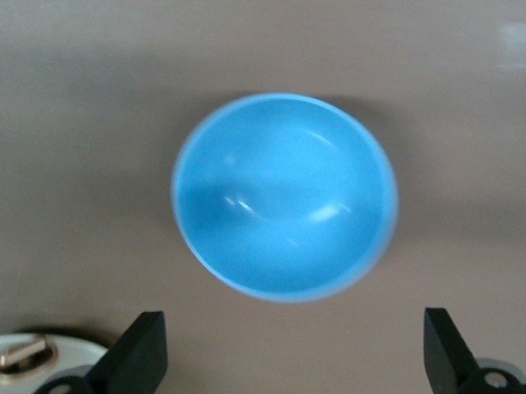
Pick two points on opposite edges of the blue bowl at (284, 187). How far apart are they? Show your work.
Actual size: about 13.4 cm
Edge pixels: (284, 93), (284, 301)
Apparent size = 301 - 93 = 208 px
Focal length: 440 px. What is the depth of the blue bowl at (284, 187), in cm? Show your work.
Distance from the camera = focal length * actual size / apparent size = 440 * 13.4 / 208 = 28.3 cm
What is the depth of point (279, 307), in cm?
35.0
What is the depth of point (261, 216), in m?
0.315
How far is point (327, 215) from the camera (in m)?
0.311
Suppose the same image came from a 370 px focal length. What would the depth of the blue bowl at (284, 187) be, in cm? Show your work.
Distance from the camera = focal length * actual size / apparent size = 370 * 13.4 / 208 = 23.8 cm
